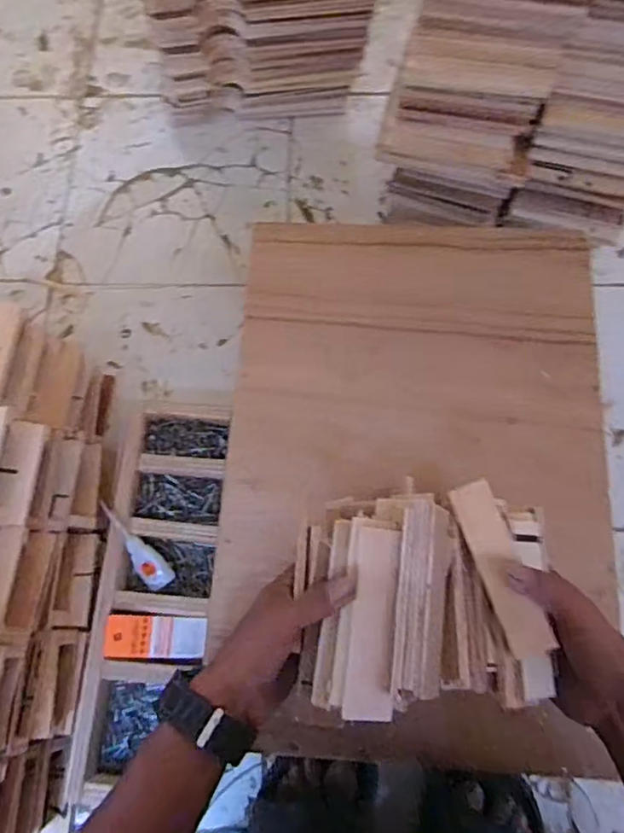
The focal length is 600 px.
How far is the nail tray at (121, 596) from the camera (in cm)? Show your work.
Edges: (142, 414), (80, 793)
True size ≈ 40.5 cm
Apparent size = sqrt((142 - 80)^2 + (793 - 414)^2) = 384 px
Depth = focal length * true size / apparent size = 600 * 40.5 / 384 = 63.3 cm
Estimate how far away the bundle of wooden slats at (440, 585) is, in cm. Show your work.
Edges: (295, 568), (546, 568)
True size ≈ 17.4 cm
Apparent size = 546 - 295 = 251 px
Depth = focal length * true size / apparent size = 600 * 17.4 / 251 = 41.6 cm
